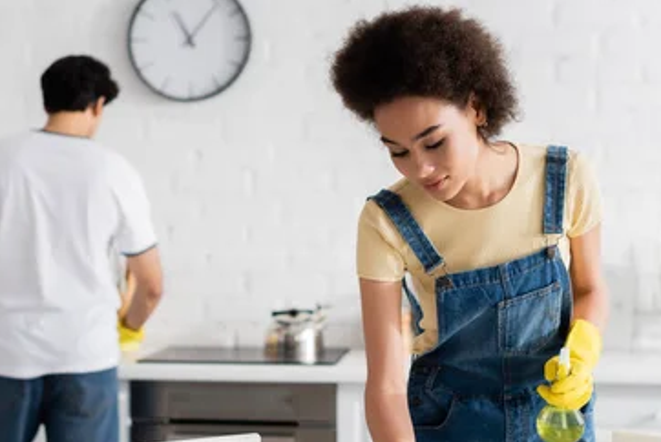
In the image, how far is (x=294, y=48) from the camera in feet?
13.8

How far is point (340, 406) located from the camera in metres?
3.60

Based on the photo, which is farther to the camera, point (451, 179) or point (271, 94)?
point (271, 94)

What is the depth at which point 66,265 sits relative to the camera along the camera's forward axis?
325 centimetres

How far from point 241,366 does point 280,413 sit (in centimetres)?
16

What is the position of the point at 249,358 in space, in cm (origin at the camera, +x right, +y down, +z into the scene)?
(-23, 39, 379)

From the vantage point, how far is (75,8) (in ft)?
14.0

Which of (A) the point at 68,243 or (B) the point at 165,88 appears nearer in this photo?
(A) the point at 68,243

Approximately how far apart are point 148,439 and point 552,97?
1.58 meters

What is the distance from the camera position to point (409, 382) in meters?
2.17

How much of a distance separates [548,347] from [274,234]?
2147mm

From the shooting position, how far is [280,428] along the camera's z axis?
363 centimetres

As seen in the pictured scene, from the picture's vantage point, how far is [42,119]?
426 cm

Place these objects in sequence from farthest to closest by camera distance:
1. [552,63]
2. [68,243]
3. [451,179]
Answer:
1. [552,63]
2. [68,243]
3. [451,179]

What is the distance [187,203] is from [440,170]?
237 cm

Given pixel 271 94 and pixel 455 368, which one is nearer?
pixel 455 368

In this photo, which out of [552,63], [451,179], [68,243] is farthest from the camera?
[552,63]

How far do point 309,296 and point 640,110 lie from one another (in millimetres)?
1155

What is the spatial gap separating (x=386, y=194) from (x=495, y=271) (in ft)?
0.68

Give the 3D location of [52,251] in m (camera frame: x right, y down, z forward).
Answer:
(-0.67, 0.07, 3.24)

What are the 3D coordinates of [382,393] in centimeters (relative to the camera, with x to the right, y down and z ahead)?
(8, 25, 195)

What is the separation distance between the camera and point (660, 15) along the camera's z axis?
4.09 metres

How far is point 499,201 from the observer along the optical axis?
6.82 feet
